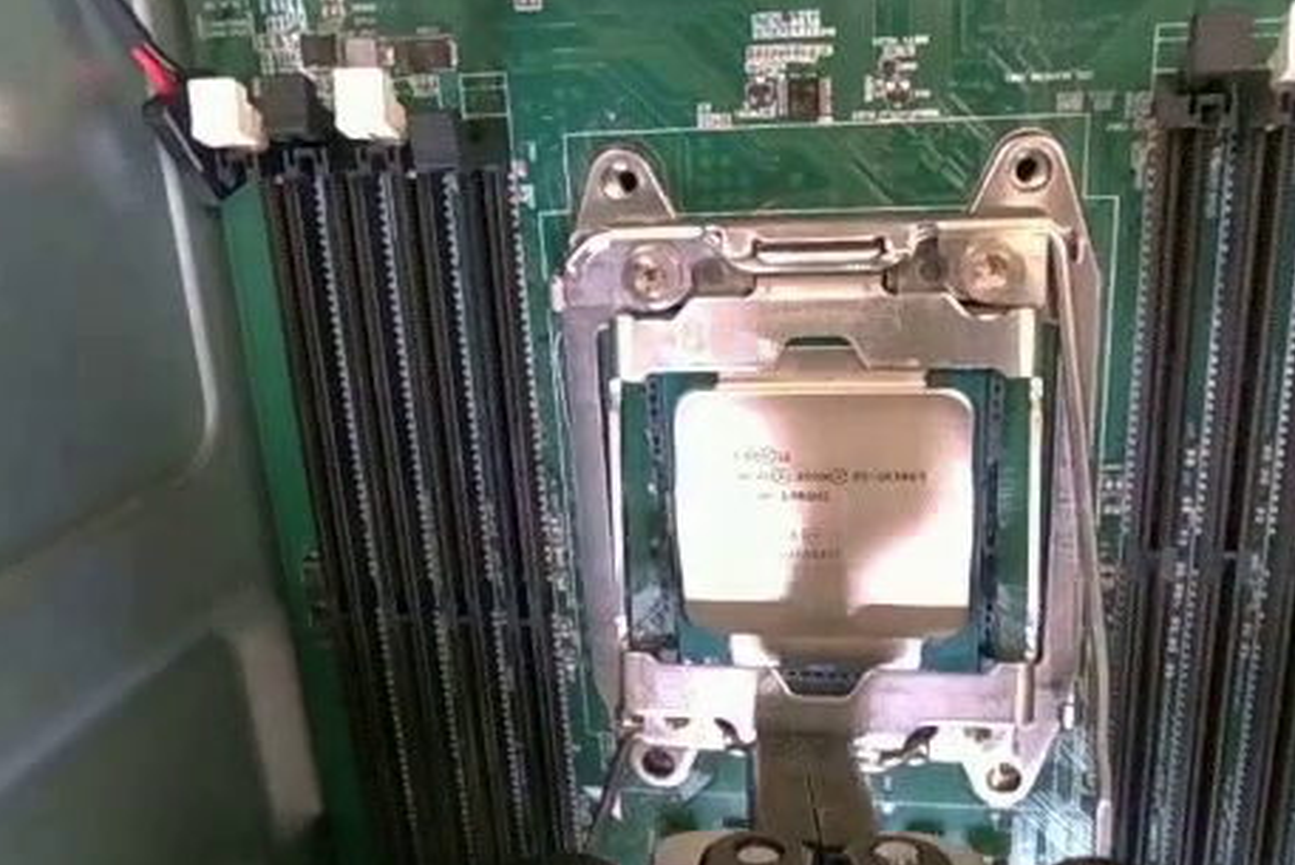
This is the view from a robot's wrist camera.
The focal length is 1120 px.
How far does the green motherboard at (936,24) sit from the cpu at (826,506)? Spell it out.
Answer: seven centimetres
how far away is the cpu from the camera in this shot
Spell it out.
Answer: sixteen centimetres
need width of the cpu
Spell it out.
Answer: four centimetres
What's the z-distance of the green motherboard from the camera? Spell it out.
Answer: fifteen centimetres
